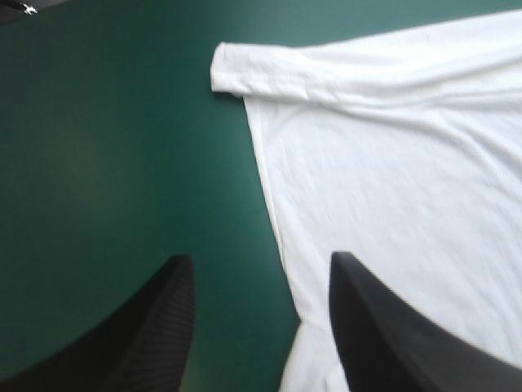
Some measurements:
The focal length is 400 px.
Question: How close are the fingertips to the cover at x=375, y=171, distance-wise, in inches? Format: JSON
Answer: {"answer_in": 11}

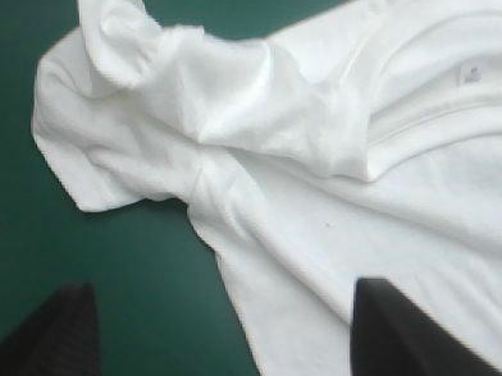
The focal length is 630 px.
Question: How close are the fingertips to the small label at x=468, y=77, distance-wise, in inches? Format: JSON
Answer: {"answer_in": 12}

